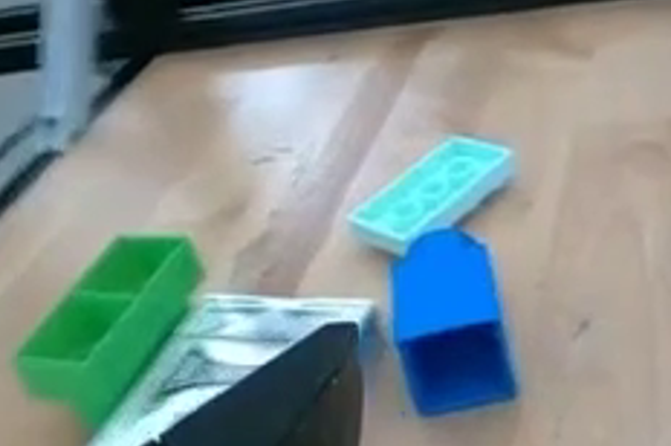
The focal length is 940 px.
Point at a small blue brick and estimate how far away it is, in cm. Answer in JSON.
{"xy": [446, 308], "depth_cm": 27.0}
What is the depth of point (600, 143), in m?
0.383
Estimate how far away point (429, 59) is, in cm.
48.4
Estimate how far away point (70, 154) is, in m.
0.487
